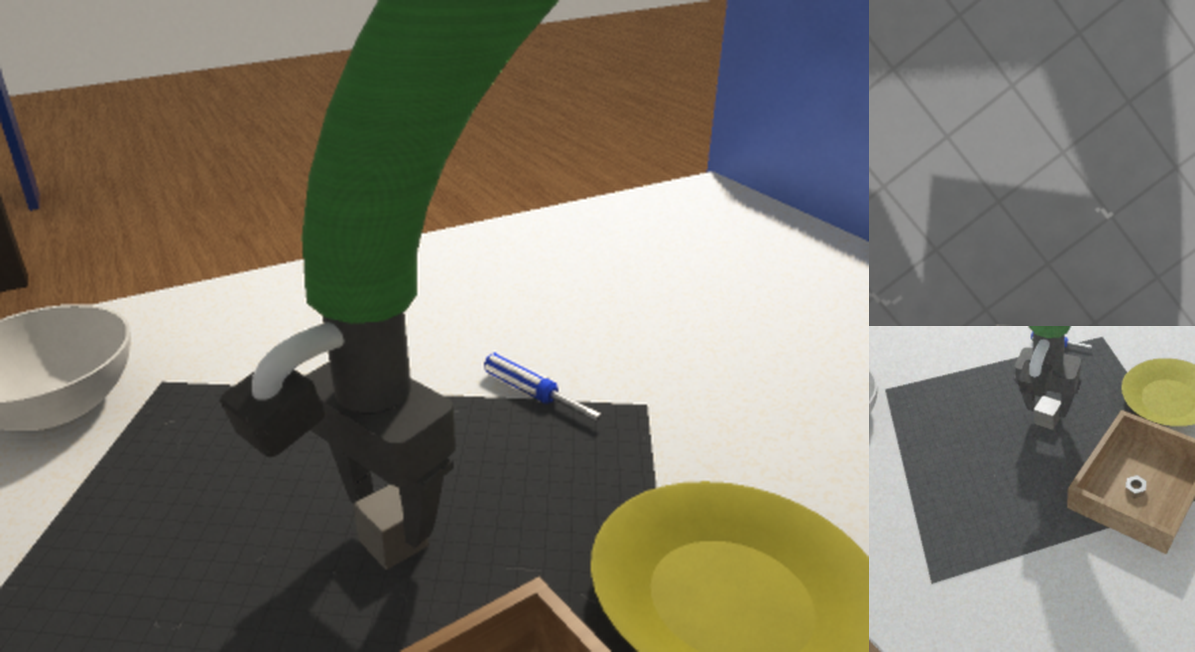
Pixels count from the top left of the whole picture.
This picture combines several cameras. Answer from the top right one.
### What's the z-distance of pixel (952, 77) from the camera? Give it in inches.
5 in

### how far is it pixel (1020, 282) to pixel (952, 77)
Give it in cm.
4 cm

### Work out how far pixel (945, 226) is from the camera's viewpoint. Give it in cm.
13 cm

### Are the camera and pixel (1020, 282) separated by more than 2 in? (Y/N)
Y

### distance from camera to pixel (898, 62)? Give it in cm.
13 cm

